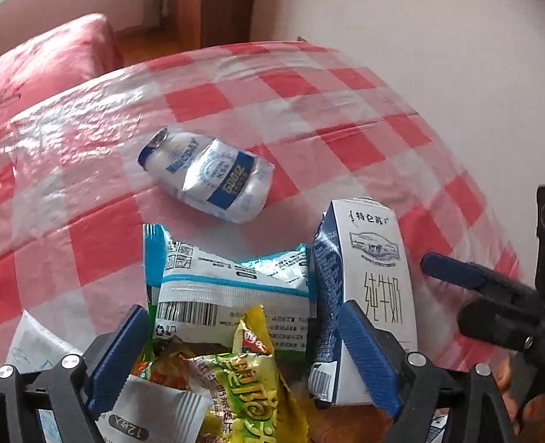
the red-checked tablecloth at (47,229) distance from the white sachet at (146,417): 0.15 metres
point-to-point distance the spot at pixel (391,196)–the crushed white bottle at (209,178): 0.16 metres
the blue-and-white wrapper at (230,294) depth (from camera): 0.11 metres
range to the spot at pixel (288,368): 0.13 metres
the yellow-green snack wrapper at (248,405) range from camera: 0.10 metres
